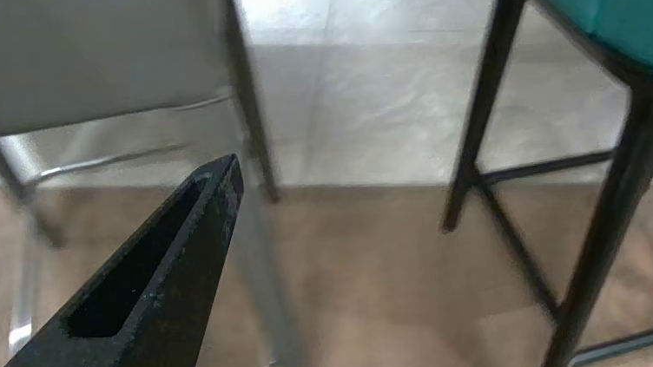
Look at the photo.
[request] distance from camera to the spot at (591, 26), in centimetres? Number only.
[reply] 41.1
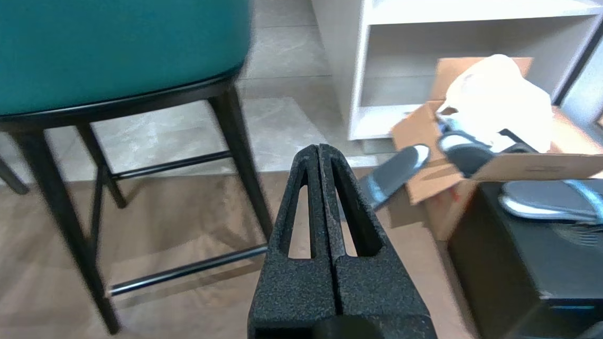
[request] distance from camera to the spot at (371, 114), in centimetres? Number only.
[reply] 108.3
